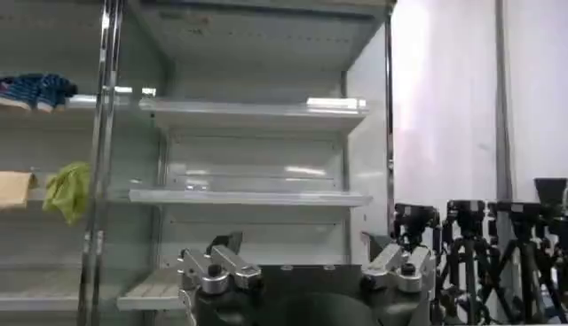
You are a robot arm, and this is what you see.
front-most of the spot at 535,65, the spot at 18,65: The spot at 18,65.
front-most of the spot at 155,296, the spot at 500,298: The spot at 155,296.
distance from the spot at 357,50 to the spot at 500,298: 1.29 meters.
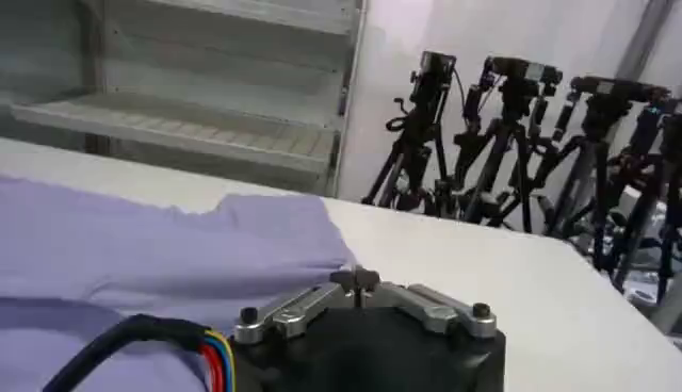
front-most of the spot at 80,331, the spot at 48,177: The spot at 80,331.
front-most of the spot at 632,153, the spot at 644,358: The spot at 644,358.
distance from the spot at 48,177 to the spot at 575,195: 1.29 meters.
